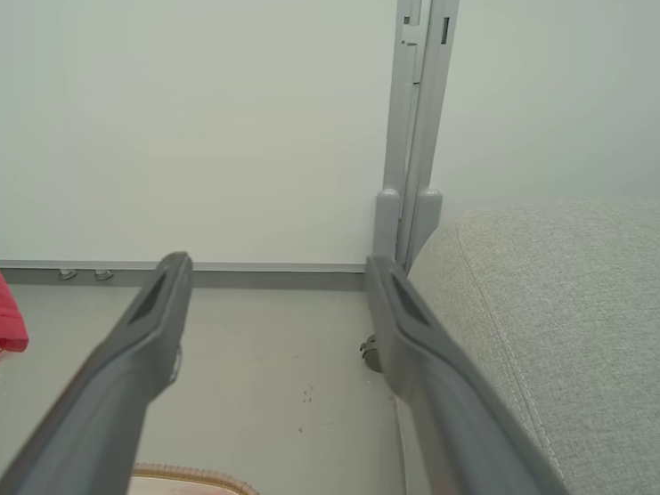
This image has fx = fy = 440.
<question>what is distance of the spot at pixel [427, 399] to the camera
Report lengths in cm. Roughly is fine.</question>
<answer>8 cm</answer>
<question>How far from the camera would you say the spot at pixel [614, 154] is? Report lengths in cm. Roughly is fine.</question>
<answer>74 cm</answer>
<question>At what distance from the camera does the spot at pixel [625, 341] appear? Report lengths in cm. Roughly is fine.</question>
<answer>32 cm</answer>
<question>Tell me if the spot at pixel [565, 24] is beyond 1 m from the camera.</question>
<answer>Nope</answer>
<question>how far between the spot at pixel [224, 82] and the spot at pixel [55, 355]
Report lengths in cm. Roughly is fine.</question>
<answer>57 cm</answer>
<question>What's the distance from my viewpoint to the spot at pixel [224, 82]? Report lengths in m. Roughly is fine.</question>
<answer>0.66 m</answer>
